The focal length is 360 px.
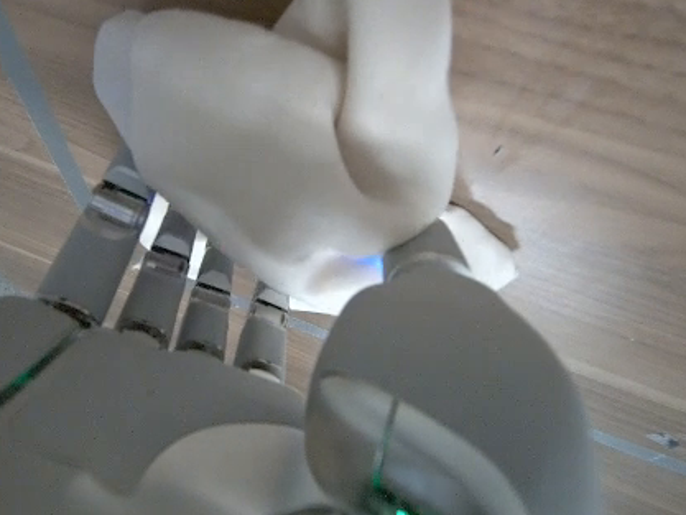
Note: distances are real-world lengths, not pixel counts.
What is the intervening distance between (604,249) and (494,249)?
0.038 meters

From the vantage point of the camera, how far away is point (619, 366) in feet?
0.740

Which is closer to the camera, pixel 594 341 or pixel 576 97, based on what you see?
pixel 576 97

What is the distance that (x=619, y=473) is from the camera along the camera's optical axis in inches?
13.81

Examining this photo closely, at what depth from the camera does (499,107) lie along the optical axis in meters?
0.125

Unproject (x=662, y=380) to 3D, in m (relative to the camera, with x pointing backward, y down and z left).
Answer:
(-0.227, 0.059, -0.161)

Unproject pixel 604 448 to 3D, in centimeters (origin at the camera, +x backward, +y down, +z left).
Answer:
(-31.8, 13.2, -18.9)

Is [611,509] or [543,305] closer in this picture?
[543,305]

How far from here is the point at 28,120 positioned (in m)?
0.172

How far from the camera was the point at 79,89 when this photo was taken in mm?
150

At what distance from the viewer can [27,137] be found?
0.183m

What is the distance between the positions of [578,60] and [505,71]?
16 millimetres

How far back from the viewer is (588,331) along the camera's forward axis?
20.8 centimetres

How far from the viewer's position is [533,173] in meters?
0.142

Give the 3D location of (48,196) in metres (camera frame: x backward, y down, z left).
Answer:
(-0.228, -0.041, 0.213)

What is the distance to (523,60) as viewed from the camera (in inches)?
4.48

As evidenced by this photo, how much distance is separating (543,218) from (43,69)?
222 millimetres

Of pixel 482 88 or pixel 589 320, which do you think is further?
pixel 589 320

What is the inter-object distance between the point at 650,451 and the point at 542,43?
11.92 inches

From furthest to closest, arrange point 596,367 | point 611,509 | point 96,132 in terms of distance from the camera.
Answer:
point 611,509 > point 596,367 > point 96,132

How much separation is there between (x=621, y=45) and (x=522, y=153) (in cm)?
3.5

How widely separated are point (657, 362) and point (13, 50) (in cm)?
33.6

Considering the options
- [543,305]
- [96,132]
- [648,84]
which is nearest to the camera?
[648,84]
